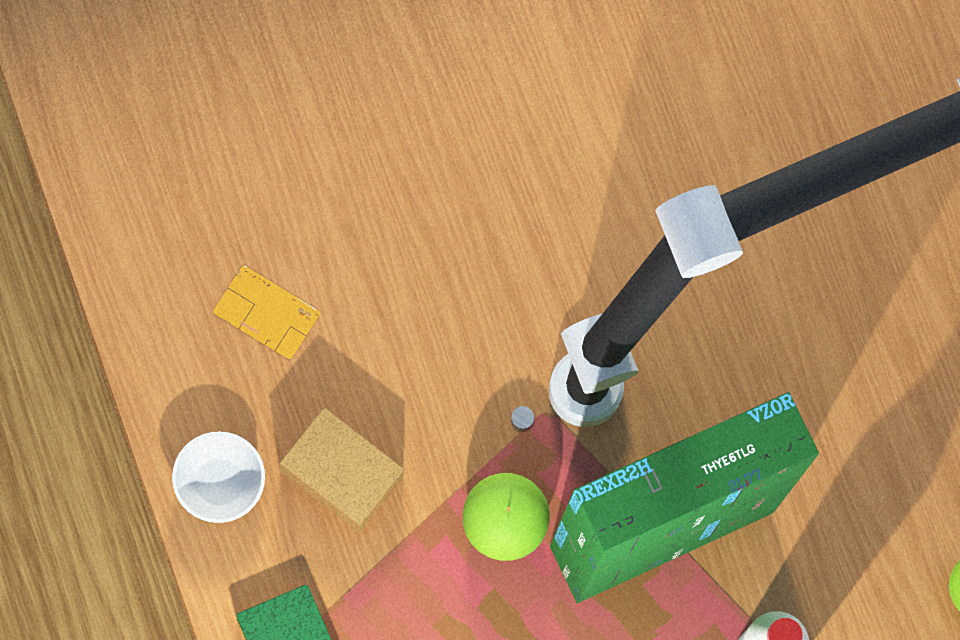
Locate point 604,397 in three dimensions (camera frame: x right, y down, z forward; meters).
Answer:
(0.115, 0.071, 3.314)

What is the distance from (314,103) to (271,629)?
504mm

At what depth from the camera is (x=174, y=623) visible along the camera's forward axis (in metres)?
4.115

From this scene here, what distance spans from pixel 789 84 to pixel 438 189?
35.0cm

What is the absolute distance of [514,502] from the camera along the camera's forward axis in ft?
10.659

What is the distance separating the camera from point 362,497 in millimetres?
3272

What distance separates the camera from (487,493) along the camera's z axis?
3255 mm

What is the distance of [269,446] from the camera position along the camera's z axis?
332.4 centimetres

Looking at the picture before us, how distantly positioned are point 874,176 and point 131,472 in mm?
1465

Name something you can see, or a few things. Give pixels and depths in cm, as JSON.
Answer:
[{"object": "bowl", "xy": [218, 477], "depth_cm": 331.2}, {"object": "card", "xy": [266, 312], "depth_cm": 335.1}]

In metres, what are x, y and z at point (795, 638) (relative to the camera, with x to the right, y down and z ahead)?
(0.274, 0.277, 3.128)

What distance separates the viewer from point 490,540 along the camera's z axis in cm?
325.2

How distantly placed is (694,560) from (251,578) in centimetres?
40.8

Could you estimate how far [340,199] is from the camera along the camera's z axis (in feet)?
11.084

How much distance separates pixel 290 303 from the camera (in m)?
3.354
